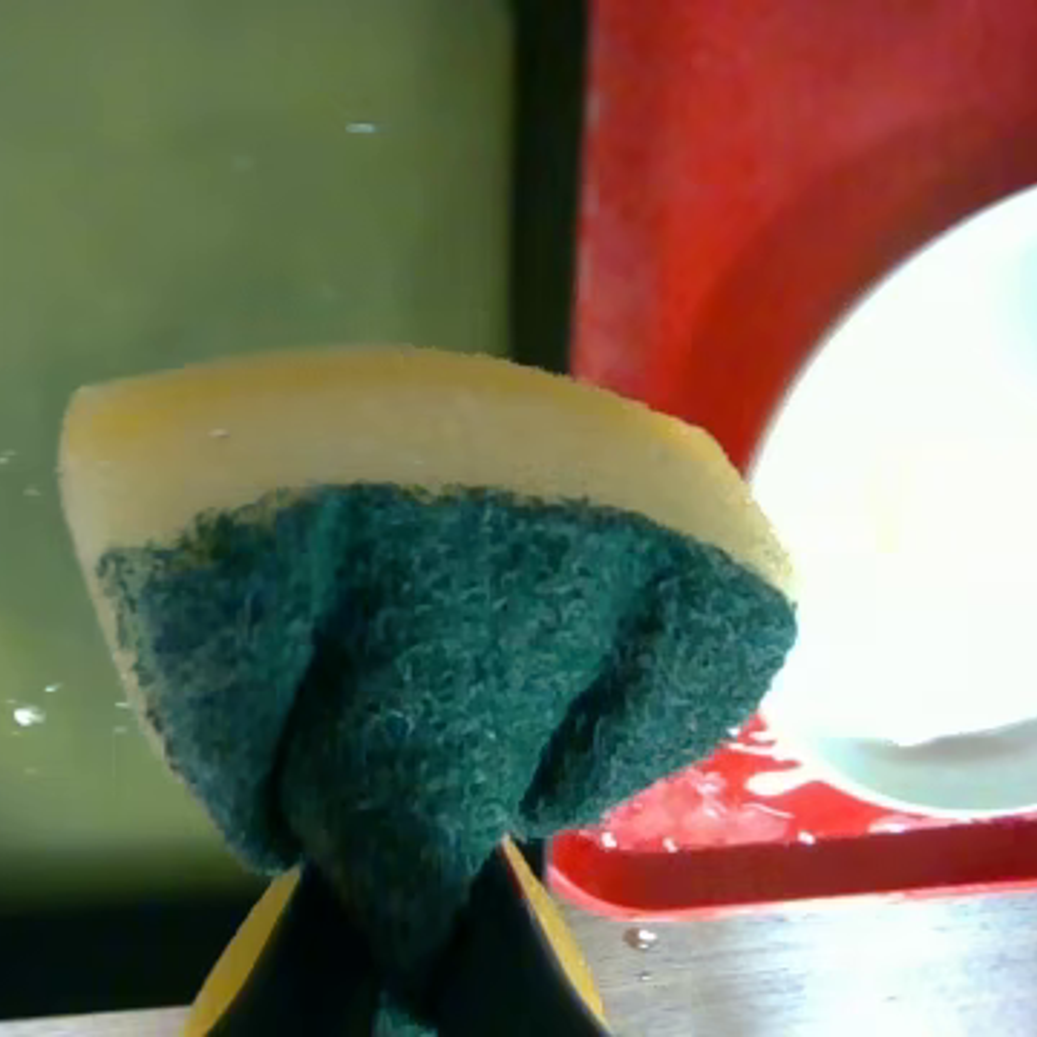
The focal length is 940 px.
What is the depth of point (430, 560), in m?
0.072
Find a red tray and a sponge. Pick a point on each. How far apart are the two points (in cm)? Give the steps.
Red tray: pixel (807, 128), depth ≈ 22.3 cm
Sponge: pixel (436, 571), depth ≈ 7.3 cm
Offset in the image plane ≈ 13.5 cm
Depth offset = 22.3 - 7.3 = 15.0 cm
Straight-line distance = √(offset in the image plane² + depth offset²) = √(13.5² + 15.0²) = 20.2 cm
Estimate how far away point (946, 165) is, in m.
0.230
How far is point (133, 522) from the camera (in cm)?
7.1
